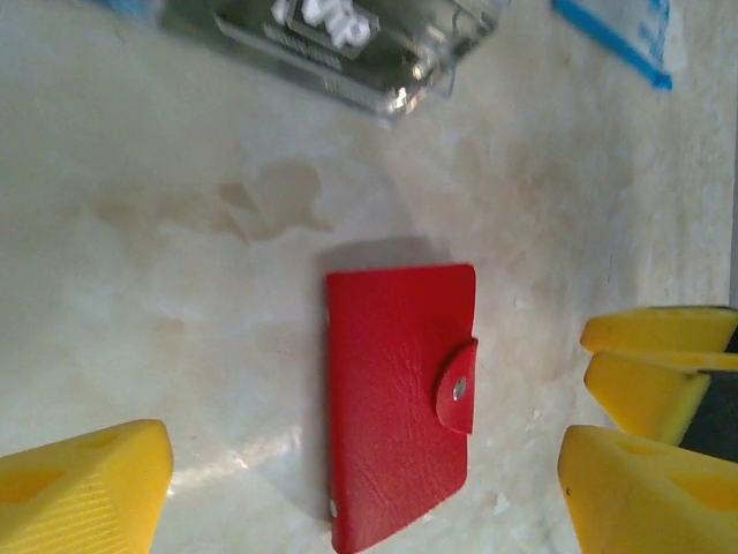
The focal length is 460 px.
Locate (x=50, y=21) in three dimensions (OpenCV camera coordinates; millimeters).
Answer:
(-81, -67, 116)

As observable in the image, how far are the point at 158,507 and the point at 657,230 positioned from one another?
1.391 ft

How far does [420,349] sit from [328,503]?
0.238 ft

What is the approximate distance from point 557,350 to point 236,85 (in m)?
0.243

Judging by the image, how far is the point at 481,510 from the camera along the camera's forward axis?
0.814ft

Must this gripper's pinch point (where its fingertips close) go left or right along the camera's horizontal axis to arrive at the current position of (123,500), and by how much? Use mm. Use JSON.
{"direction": "left", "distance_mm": 41}

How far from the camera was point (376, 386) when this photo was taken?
174 mm

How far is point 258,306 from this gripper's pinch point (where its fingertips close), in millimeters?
78

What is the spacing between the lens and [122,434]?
0.269 feet

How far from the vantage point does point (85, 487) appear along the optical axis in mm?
66

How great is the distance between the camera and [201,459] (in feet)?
0.487

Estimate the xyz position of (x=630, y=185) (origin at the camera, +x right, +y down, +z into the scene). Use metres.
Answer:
(0.205, -0.073, 0.342)

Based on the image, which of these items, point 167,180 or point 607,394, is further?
point 607,394

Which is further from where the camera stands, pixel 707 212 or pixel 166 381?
pixel 707 212

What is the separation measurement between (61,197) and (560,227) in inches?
10.28

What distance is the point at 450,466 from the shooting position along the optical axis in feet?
0.670

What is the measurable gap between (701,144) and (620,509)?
49.9cm

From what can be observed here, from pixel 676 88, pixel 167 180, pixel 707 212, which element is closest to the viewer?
pixel 167 180

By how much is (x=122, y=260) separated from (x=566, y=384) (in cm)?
27.5

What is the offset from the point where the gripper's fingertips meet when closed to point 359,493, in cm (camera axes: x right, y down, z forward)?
(-0.2, 4.6, 7.8)

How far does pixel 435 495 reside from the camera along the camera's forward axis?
0.652 feet

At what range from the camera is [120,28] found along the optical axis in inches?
4.96

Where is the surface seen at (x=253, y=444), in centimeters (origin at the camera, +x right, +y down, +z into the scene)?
(-3.8, 5.8, 16.0)

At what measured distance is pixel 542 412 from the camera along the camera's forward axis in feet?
0.926

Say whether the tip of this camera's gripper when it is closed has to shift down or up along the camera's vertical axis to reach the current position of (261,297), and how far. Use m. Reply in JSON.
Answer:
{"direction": "up", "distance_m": 0.029}

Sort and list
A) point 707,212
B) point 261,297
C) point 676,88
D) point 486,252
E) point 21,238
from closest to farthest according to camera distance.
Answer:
point 21,238, point 261,297, point 486,252, point 676,88, point 707,212

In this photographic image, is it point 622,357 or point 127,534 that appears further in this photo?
point 622,357
